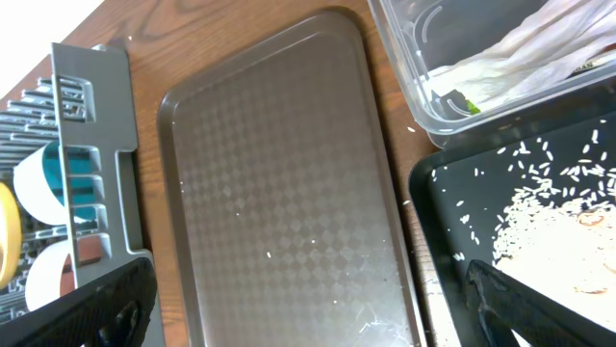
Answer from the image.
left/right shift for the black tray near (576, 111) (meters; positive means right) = 0.188
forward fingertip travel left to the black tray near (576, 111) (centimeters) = 14.3
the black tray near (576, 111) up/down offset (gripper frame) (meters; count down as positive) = -0.020
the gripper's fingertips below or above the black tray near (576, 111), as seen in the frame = below
